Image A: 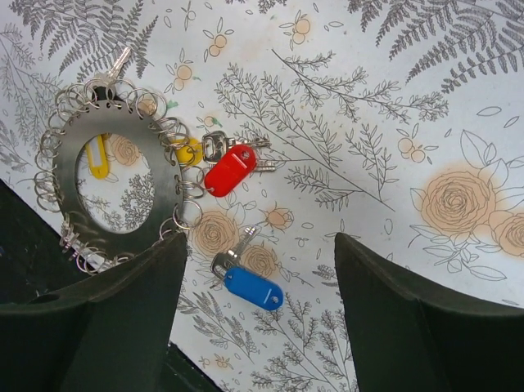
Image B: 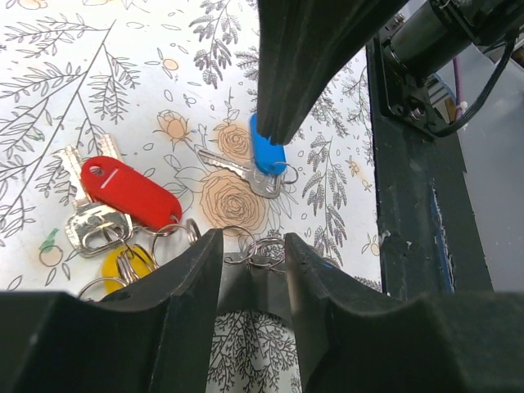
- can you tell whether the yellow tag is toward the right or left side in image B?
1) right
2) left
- 2)
